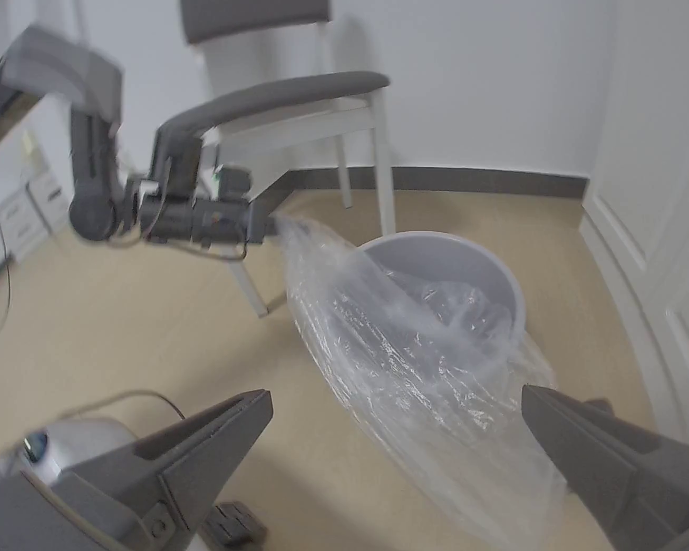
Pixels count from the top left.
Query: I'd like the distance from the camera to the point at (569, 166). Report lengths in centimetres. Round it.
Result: Approx. 68 cm.
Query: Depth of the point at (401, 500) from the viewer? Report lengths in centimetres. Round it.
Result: Approx. 32 cm.
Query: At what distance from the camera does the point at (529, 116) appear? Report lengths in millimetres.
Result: Approx. 640 mm.
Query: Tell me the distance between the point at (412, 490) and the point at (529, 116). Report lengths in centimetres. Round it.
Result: Approx. 99 cm.
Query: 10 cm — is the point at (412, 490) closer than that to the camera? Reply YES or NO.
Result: NO.
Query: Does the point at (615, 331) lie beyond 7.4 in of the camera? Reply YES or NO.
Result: YES.
